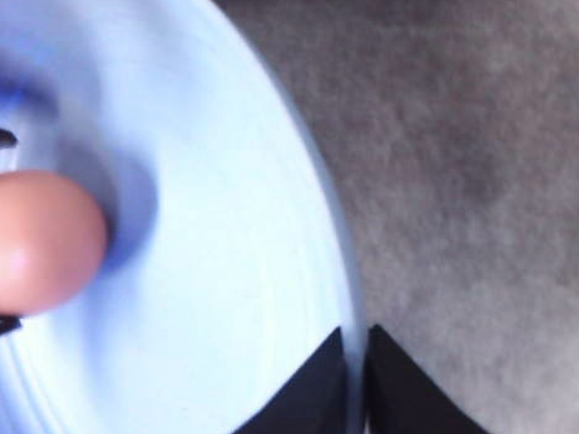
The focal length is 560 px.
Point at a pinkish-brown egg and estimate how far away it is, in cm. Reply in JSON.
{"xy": [27, 233], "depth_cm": 16.1}
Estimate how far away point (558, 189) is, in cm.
17.1
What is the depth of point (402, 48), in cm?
20.1
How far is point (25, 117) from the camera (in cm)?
18.8
